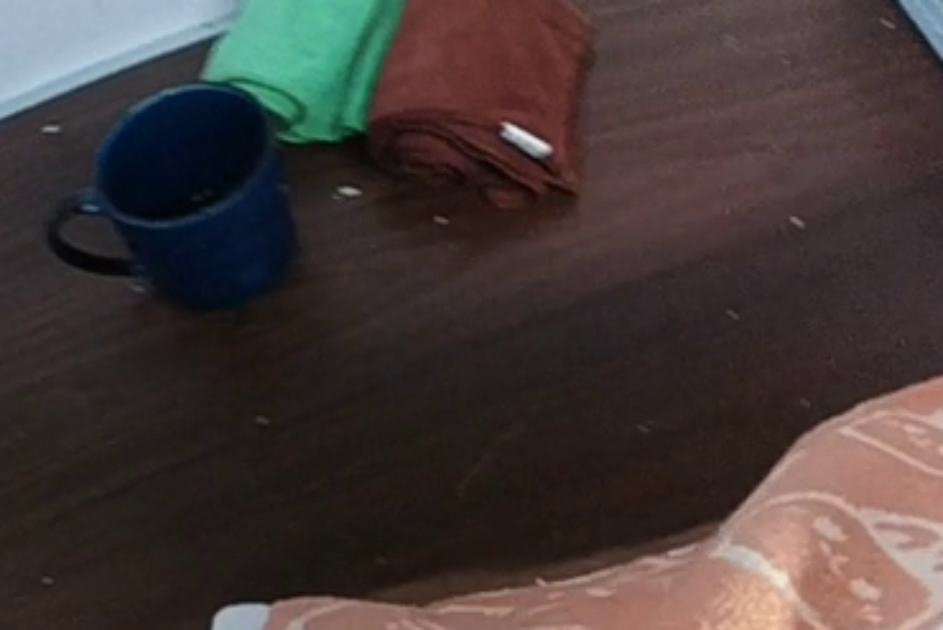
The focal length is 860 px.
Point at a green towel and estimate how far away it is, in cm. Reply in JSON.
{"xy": [307, 42], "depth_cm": 45.2}
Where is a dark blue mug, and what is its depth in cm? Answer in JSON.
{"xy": [189, 182], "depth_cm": 43.8}
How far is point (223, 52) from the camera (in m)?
0.471
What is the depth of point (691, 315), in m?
0.415
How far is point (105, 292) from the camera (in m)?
0.454
